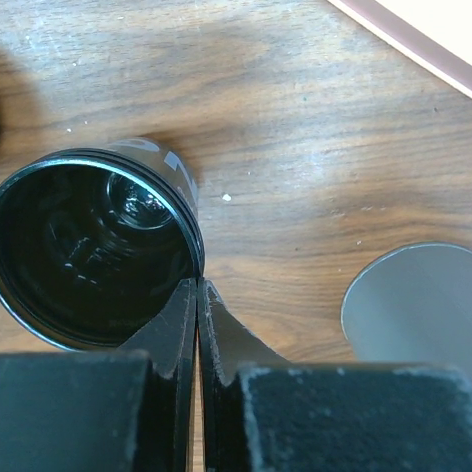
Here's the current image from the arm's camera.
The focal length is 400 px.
how far ahead of the gripper tips is the grey cup at column 433, row 312 along its axis
Round it.
2 centimetres

Is the grey cup at column 433, row 312 located on the left relative to the gripper in this image? (Y/N)
N

